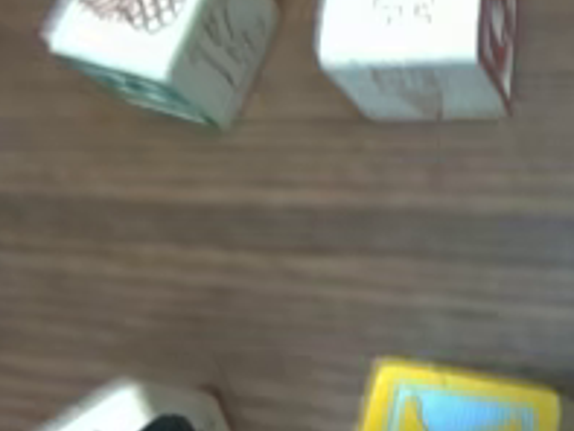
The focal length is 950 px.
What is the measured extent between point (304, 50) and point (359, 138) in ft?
0.086

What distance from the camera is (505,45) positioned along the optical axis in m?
0.182

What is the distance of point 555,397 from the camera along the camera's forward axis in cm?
13.9

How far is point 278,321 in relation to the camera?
0.643 ft

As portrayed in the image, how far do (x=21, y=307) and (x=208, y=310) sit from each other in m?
0.045

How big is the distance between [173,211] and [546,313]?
84 millimetres

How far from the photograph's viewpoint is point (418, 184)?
19.1cm

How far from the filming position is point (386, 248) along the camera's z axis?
0.624ft

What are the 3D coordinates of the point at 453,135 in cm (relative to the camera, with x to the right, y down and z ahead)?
(3.4, -1.6, 19.1)

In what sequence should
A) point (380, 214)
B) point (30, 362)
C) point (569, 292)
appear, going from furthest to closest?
point (30, 362), point (380, 214), point (569, 292)

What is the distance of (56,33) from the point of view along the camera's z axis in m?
0.201

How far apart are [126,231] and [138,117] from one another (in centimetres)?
2.7

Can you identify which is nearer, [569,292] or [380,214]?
[569,292]

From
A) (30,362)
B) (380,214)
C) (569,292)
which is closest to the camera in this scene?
(569,292)

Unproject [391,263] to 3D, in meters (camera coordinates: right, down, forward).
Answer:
(0.021, 0.009, 0.189)

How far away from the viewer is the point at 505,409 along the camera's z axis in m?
0.141

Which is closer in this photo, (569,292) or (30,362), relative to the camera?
(569,292)

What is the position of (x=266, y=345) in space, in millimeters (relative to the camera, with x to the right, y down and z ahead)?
(-3, 25, 196)

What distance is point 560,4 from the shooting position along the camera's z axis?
0.619 feet

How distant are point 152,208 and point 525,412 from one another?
0.103 metres

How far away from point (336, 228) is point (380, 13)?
1.87 inches

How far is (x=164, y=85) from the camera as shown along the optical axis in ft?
0.626
